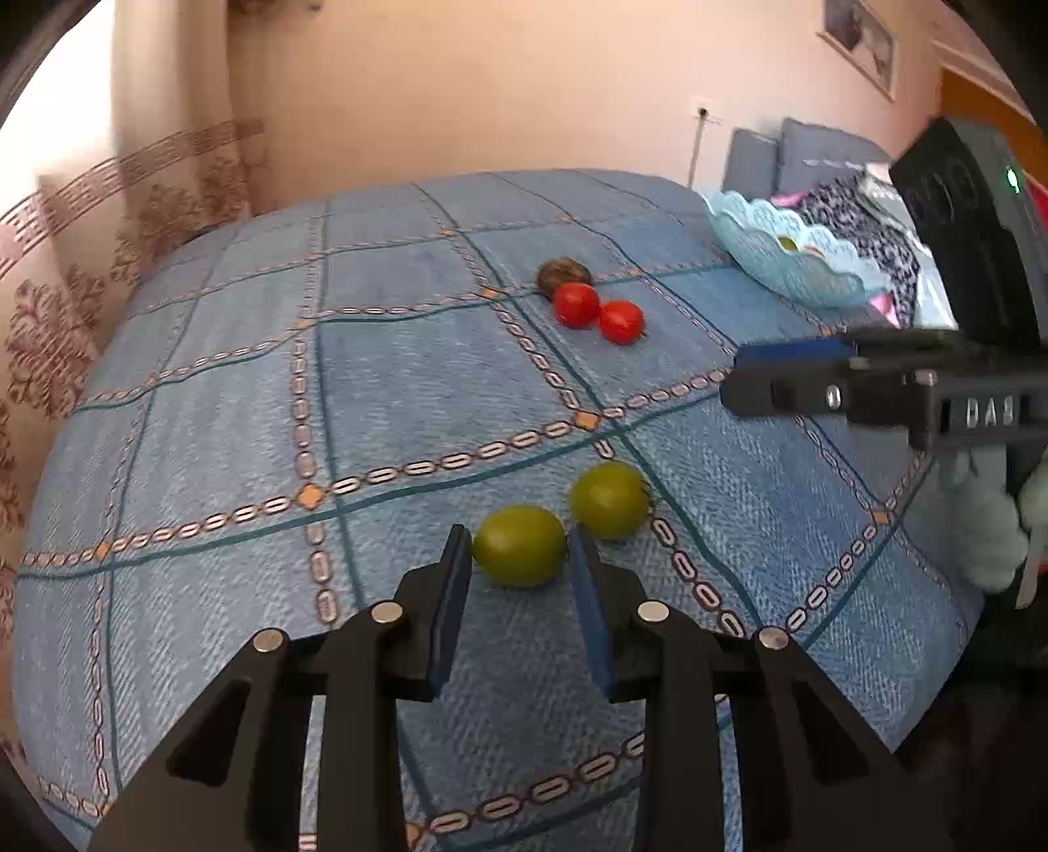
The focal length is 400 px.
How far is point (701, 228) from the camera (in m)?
0.392
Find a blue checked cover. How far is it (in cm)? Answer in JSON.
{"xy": [336, 380], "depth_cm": 19.0}
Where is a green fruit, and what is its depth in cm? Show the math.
Pixel: (518, 545)
Endpoints: (519, 504), (519, 586)
Apparent size = 586 - 504 = 82 px
Real size ≈ 2.6 cm
Depth = focal length × real size / apparent size = 400 × 2.6 / 82 = 12.7 cm
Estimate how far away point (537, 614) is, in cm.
12.5
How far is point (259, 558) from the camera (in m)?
0.124
